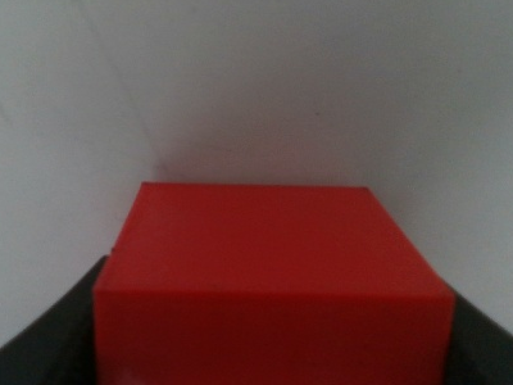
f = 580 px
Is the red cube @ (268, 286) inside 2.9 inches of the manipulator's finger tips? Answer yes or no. yes
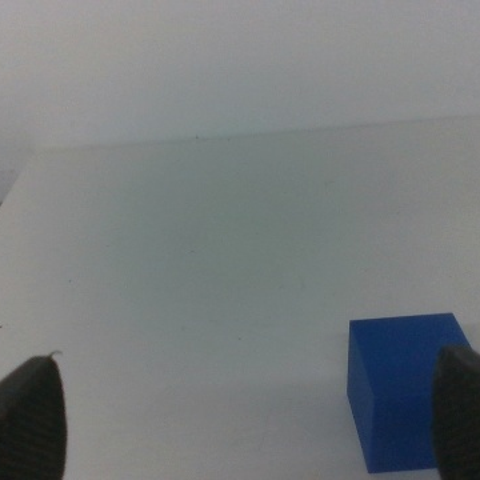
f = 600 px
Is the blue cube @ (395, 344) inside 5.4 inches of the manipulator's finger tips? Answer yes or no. no
